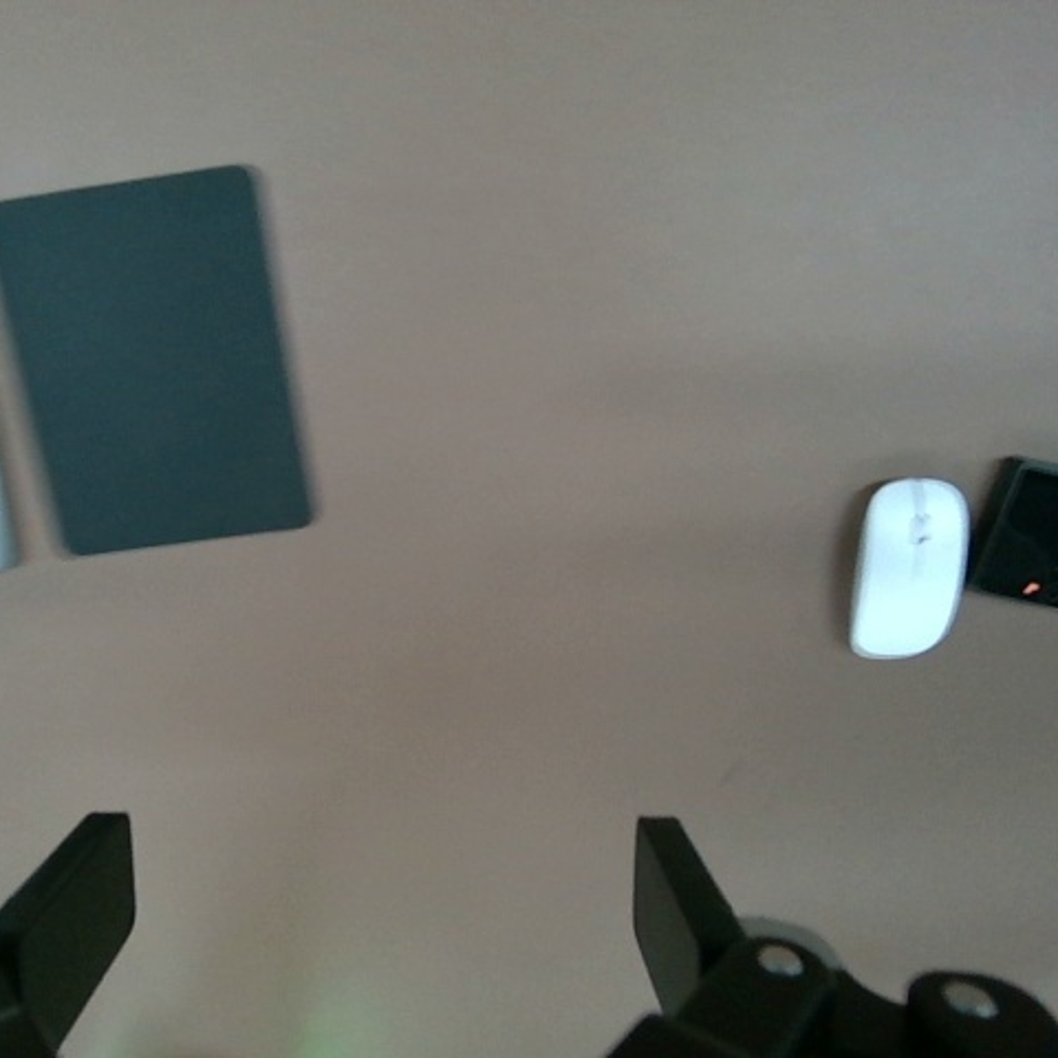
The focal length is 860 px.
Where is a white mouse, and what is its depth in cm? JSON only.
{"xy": [911, 560], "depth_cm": 49.9}
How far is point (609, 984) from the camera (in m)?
0.610
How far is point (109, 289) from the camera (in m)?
0.481
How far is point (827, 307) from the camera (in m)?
0.485
